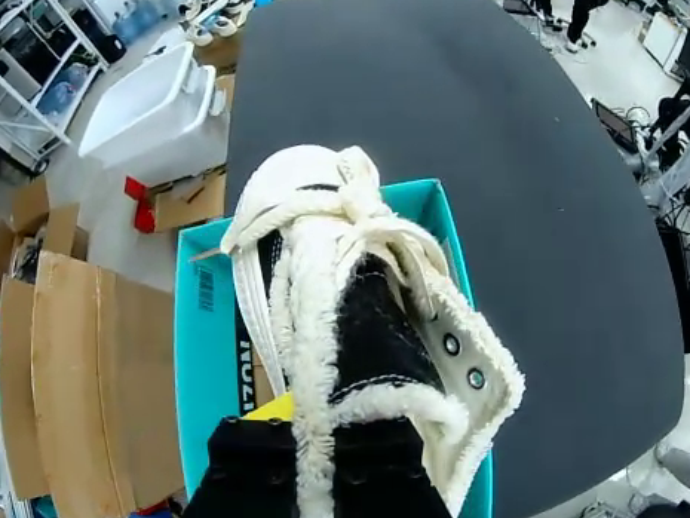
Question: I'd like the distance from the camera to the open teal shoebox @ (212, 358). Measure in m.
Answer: approx. 0.247 m

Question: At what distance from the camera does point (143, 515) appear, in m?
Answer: approx. 0.740 m

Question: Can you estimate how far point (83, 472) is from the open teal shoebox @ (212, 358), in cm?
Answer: approx. 38.6 cm

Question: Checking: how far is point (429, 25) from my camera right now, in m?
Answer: approx. 0.537 m

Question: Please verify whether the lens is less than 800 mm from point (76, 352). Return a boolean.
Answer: true

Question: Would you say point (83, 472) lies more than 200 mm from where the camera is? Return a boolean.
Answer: true

